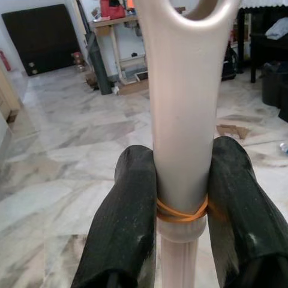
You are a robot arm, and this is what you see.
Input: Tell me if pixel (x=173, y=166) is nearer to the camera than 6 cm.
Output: no
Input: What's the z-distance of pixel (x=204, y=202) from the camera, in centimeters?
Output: 8.8 cm
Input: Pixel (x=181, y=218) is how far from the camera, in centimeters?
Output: 8.7 cm
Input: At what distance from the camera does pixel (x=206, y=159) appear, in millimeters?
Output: 79 mm
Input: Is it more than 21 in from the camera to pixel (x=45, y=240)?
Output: yes
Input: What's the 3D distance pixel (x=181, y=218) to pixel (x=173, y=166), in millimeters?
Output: 22 mm
